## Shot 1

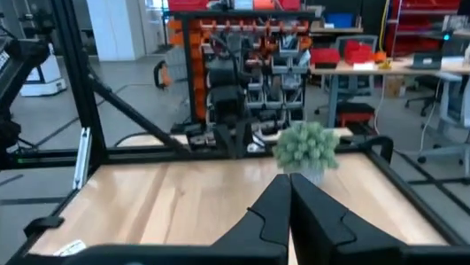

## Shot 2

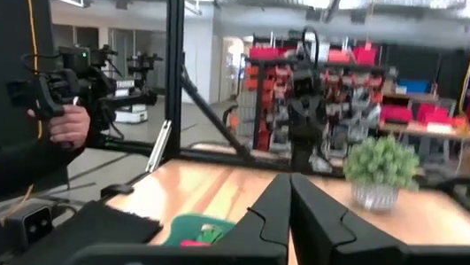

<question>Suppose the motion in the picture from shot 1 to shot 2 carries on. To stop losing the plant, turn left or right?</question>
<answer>right</answer>
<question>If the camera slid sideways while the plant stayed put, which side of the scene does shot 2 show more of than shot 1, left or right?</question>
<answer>left</answer>
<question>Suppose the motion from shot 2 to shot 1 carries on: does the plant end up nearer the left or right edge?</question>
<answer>left</answer>
